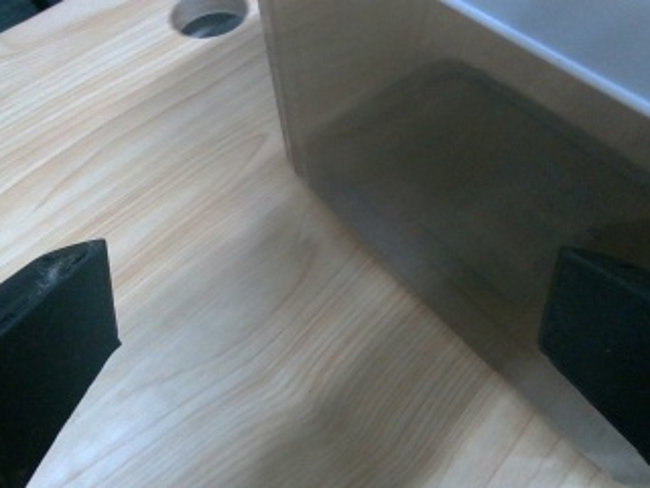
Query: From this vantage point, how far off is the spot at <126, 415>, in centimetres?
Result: 15.7 cm
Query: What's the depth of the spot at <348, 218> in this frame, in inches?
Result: 7.6 in
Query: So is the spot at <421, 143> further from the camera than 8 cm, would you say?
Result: yes
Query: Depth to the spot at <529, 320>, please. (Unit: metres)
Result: 0.127 m
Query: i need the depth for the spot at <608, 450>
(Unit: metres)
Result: 0.133 m
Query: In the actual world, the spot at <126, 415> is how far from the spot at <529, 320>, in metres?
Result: 0.140 m
